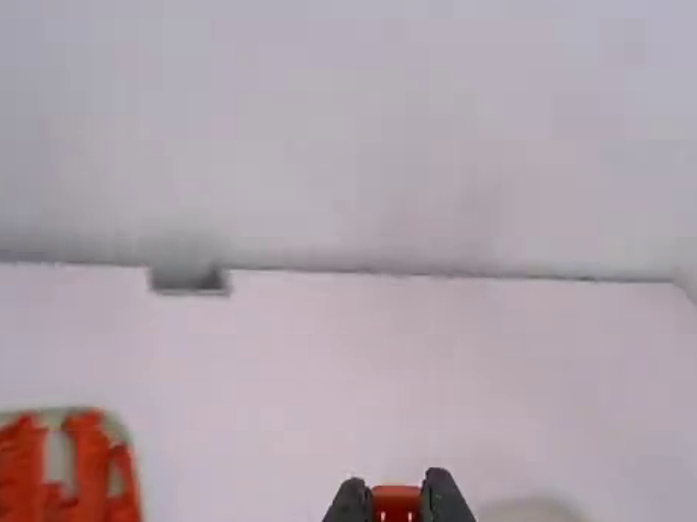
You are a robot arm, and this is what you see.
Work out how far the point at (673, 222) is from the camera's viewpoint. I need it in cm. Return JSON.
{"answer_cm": 82.5}
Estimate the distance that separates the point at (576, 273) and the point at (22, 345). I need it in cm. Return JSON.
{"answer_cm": 68.7}
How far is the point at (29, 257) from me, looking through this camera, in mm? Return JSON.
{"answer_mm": 470}
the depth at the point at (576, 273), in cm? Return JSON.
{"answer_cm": 82.5}
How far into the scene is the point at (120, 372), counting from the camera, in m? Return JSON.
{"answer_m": 0.415}
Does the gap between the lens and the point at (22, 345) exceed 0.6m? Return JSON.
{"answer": false}
